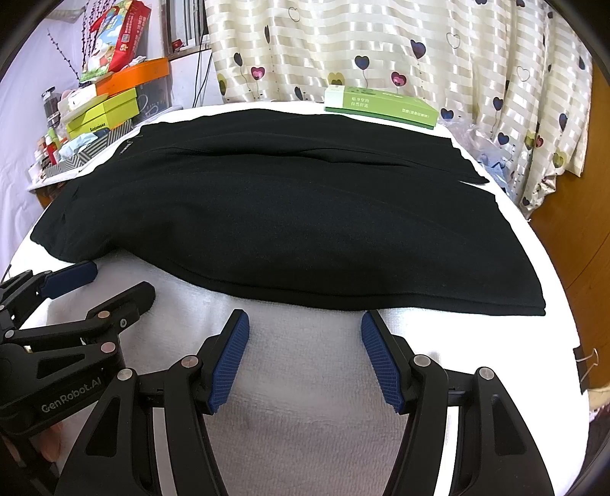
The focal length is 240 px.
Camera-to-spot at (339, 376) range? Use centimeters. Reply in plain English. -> The depth is 10.2 cm.
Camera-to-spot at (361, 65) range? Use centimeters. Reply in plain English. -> The depth is 47.5 cm.
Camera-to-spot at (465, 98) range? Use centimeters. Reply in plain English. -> The depth is 46.2 cm.
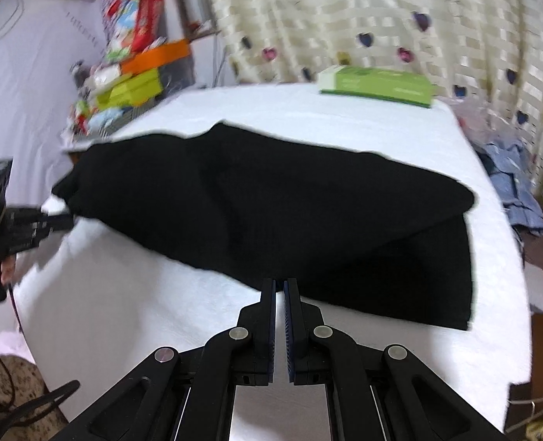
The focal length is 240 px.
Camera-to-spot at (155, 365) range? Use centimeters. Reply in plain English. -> The depth is 5.7 cm.
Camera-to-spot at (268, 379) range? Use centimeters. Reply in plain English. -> The depth is 6.3 cm.
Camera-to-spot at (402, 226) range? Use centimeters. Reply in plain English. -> The depth is 15.6 cm.
